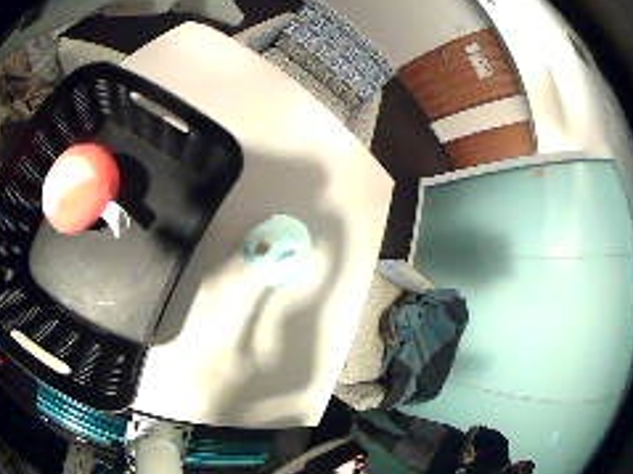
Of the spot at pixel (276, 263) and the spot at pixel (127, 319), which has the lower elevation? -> spot at pixel (127, 319)
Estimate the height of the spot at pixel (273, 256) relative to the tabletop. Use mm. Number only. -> 92
